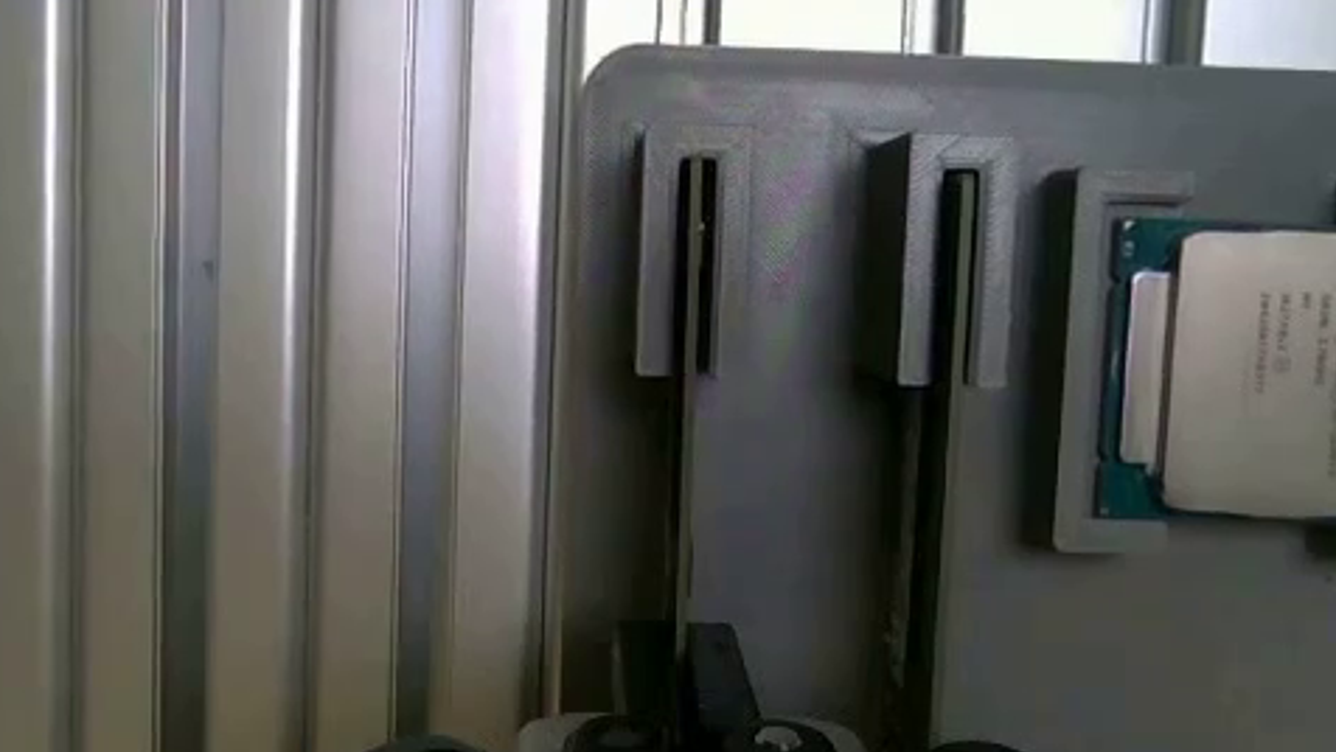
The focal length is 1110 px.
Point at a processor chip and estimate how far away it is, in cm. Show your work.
Position in the image: (1300, 326)
Edges: (1284, 515), (1306, 233)
Apparent size = sqrt((1306 - 1284)^2 + (515 - 233)^2) = 283 px
True size ≈ 4.2 cm
Depth = focal length * true size / apparent size = 1110 * 4.2 / 283 = 16.5 cm
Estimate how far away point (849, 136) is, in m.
0.171
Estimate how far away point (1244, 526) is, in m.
0.175
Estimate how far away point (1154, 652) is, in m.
0.176
